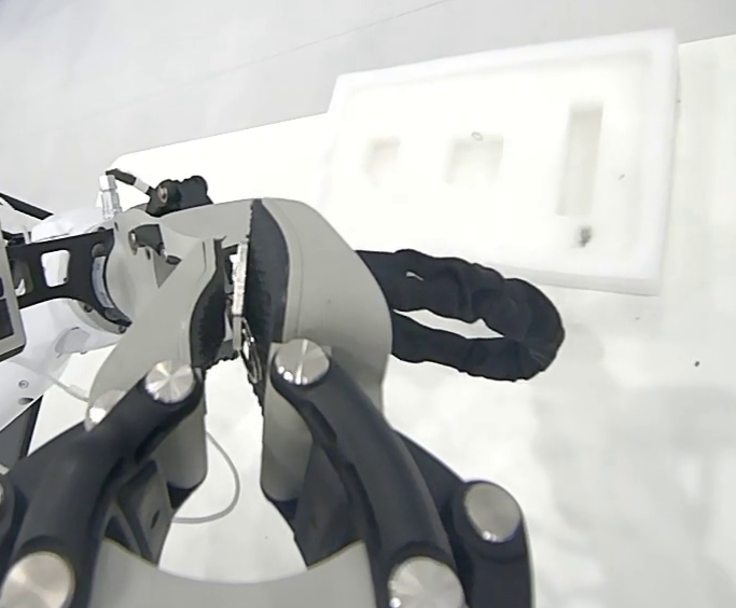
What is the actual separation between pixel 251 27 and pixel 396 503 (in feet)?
6.54

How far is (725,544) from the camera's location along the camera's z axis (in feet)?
1.24

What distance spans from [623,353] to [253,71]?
1.61 m

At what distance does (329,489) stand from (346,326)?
0.098ft

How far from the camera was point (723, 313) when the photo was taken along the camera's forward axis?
1.333 ft

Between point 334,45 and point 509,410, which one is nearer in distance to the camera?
point 509,410

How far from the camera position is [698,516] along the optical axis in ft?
1.27

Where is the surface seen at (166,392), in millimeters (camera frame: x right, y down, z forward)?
(-34, 16, 84)

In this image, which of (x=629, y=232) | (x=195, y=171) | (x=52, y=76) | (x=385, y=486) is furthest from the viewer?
(x=52, y=76)

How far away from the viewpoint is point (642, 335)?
0.42 meters

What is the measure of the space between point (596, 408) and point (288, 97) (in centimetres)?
141.3

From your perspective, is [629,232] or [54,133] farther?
[54,133]

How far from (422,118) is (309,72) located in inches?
46.66

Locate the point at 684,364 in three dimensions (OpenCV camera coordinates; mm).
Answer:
(218, 43, 411)

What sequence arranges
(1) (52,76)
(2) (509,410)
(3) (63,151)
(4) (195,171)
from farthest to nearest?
(1) (52,76)
(3) (63,151)
(4) (195,171)
(2) (509,410)

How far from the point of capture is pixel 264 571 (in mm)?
513

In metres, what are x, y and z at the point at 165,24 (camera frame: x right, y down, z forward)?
(-0.890, -1.232, 2.047)

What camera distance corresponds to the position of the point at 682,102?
1.447 ft

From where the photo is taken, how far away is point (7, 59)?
3027mm

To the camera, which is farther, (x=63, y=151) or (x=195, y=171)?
(x=63, y=151)

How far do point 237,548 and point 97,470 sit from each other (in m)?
0.52

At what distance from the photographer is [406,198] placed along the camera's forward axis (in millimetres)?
500

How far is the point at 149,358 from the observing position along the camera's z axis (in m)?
0.09
